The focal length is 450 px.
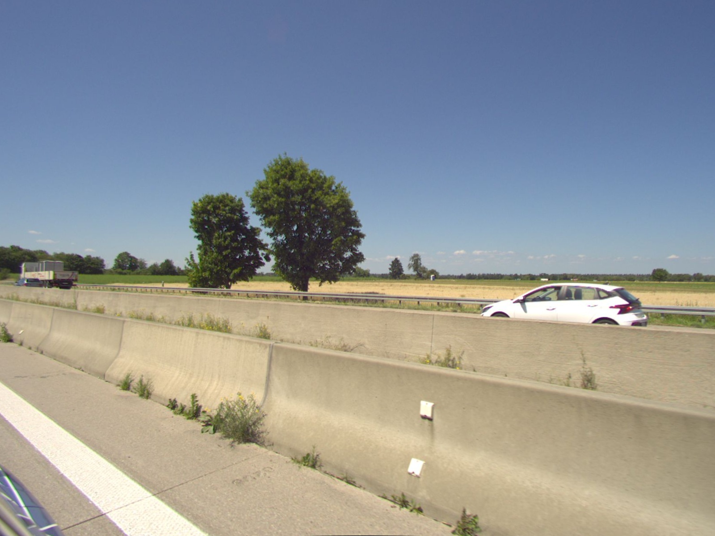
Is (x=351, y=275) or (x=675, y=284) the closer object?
(x=675, y=284)

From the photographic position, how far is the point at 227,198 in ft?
149

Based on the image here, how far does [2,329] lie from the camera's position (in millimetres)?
9809

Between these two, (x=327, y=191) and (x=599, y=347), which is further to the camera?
(x=327, y=191)

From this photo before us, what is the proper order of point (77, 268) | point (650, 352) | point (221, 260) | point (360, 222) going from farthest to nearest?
point (77, 268)
point (221, 260)
point (360, 222)
point (650, 352)

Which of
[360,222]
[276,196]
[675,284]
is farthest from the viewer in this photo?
[360,222]

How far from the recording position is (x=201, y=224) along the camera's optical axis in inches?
1790

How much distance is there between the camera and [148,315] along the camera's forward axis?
10.8 metres

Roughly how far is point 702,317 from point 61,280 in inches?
2333

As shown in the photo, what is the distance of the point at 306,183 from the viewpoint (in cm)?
3477

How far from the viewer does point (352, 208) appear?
38.8 meters

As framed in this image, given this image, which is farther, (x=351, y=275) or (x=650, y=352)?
(x=351, y=275)

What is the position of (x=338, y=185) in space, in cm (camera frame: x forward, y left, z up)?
(3802, 162, 690)

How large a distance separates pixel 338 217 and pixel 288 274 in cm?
693

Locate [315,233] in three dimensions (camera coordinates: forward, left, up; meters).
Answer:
(37.13, 3.56, 2.80)

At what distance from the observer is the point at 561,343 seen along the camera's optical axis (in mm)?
4478

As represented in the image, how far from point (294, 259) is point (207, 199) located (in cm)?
1408

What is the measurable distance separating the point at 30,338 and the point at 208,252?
1500 inches

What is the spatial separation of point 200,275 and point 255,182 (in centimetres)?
1795

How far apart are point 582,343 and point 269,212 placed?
109ft

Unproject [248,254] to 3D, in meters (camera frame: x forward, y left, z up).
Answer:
(48.65, 11.87, 1.39)

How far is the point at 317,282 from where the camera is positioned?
3746cm

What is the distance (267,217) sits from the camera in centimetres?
3619
